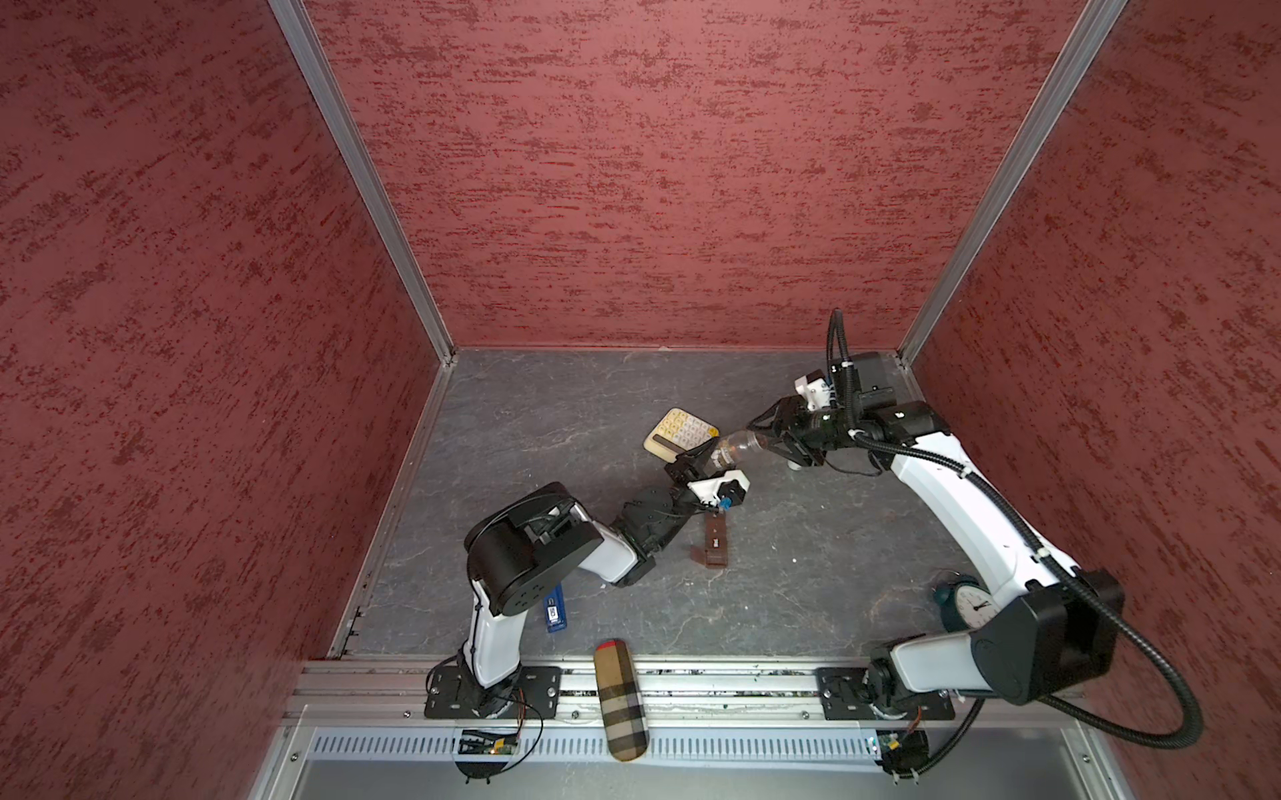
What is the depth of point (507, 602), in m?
0.485
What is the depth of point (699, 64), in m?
0.766
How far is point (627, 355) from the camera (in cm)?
123.9
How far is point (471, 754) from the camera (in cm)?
73.3
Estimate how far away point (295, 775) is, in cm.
70.4
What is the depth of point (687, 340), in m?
1.252
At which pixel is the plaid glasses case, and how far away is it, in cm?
(621, 697), 72.6 cm
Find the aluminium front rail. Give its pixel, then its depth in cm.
(619, 731), 70.5 cm
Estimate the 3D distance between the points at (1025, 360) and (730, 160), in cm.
65.3
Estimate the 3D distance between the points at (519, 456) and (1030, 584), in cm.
88.3
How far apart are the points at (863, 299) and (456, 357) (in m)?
1.026
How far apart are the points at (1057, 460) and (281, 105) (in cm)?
135.4
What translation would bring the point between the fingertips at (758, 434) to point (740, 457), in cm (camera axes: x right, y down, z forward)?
-2.9, 3.9, 0.0
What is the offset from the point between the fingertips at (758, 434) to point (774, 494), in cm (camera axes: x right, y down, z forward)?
7.2, 13.7, 18.6
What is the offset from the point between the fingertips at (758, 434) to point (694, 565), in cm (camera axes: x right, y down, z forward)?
-9.9, 24.7, 8.8
